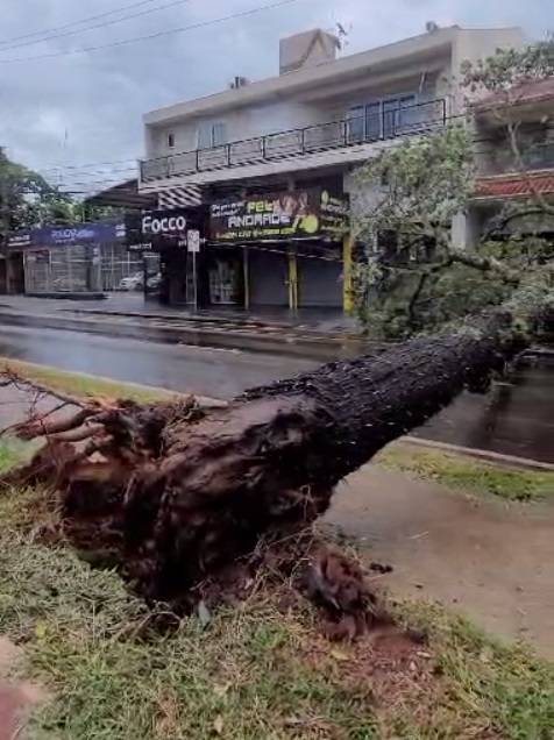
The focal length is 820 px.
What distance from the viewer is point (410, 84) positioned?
85.6 feet

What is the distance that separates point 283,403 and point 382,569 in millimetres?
1204

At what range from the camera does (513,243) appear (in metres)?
9.69

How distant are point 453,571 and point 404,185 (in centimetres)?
561

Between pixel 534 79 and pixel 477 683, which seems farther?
pixel 534 79

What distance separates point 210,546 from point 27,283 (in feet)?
141

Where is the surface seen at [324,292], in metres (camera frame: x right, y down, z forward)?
(1.76, -2.89, 30.52)

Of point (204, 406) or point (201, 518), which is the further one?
point (204, 406)

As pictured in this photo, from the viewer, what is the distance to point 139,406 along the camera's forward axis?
14.5ft

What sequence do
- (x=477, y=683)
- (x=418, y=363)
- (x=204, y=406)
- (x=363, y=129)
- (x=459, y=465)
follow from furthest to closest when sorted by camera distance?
(x=363, y=129) > (x=459, y=465) > (x=418, y=363) > (x=204, y=406) > (x=477, y=683)

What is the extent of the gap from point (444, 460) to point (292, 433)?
402cm

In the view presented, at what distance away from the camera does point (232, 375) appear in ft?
45.6

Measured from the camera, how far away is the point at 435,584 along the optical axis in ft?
14.9

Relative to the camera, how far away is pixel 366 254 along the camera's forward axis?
1162cm

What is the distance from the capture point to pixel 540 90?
705 inches

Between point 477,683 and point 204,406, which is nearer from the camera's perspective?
point 477,683

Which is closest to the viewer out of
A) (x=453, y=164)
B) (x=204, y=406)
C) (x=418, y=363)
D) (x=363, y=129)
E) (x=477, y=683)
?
(x=477, y=683)

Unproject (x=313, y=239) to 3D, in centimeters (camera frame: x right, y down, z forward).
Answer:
(118, -421, 2631)

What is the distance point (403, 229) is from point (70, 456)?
5950 millimetres

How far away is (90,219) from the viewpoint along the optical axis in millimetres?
55781

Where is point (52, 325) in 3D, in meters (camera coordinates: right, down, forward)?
(-6.77, -1.35, 24.72)

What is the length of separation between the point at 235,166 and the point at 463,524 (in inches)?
1011

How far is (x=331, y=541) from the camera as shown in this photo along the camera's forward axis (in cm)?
492
